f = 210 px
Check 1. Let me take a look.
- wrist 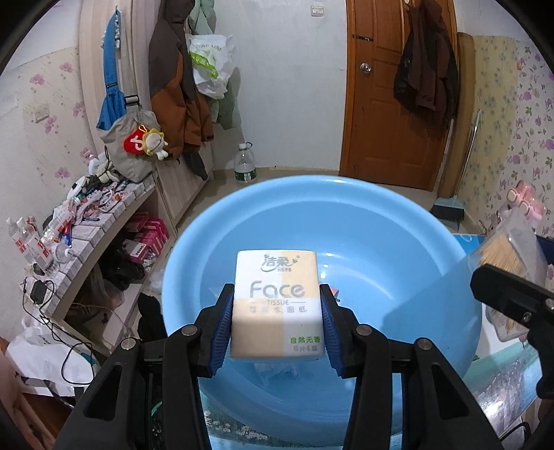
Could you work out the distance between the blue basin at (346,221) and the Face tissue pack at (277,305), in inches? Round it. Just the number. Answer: 7
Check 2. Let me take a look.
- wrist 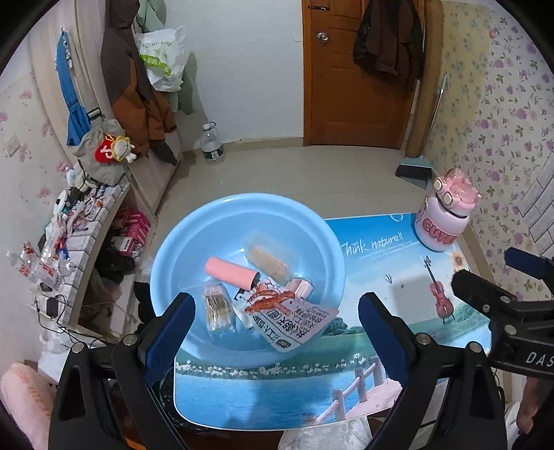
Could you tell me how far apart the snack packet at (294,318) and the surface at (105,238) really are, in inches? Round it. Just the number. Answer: 45
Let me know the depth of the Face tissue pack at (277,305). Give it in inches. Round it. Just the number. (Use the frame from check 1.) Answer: 4
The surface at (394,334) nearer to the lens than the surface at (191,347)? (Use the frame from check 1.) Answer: no
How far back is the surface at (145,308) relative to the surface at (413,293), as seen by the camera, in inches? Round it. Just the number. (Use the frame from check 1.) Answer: 22
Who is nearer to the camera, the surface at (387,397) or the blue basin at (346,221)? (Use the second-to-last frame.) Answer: surface at (387,397)
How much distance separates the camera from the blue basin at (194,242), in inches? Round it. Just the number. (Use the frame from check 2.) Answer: 13
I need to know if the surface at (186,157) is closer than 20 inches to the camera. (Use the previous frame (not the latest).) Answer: no
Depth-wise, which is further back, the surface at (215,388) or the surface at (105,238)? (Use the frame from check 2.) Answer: surface at (105,238)
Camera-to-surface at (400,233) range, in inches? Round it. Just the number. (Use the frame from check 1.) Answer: 8
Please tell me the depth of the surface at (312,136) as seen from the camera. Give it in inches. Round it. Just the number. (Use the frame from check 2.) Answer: 60
